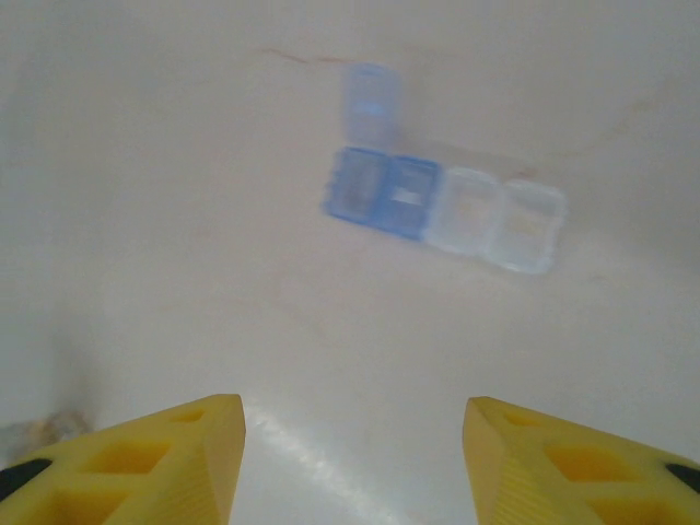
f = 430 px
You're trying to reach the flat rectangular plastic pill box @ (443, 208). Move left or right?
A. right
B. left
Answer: A. right
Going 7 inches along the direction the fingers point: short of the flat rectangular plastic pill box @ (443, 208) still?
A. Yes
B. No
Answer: B. No
